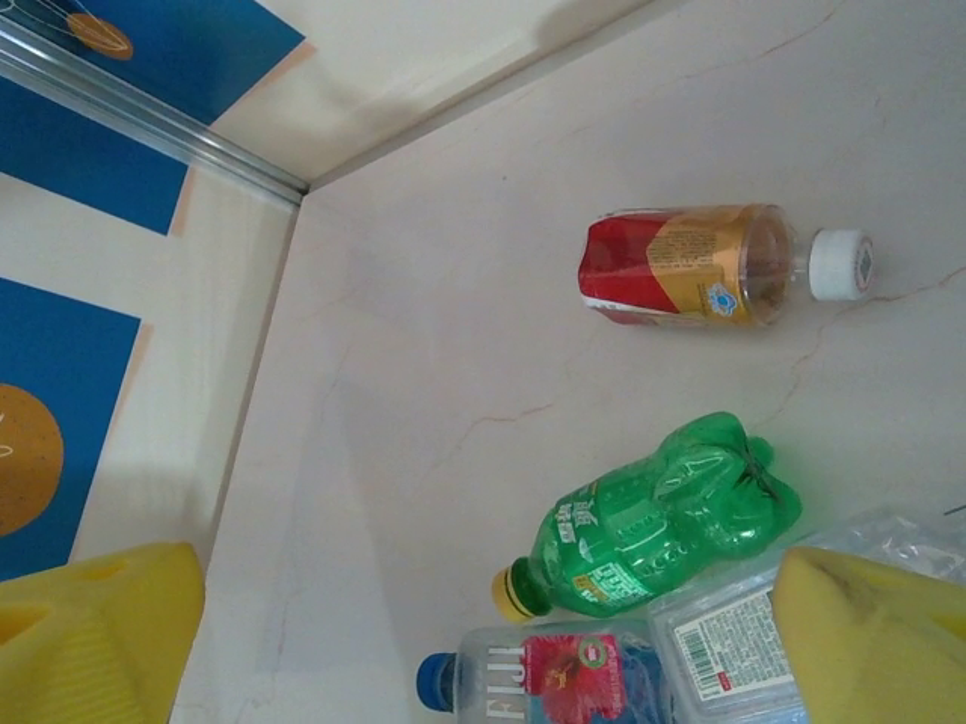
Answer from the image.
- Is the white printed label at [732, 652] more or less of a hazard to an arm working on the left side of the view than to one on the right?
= less
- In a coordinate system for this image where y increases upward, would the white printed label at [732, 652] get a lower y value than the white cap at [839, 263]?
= yes
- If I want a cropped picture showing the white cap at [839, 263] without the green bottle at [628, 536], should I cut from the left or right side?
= left
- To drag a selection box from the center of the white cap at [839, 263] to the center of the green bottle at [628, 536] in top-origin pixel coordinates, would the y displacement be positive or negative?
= positive
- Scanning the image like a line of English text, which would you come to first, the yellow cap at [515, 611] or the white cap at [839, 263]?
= the yellow cap
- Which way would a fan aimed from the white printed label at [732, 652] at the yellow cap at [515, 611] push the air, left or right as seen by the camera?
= left
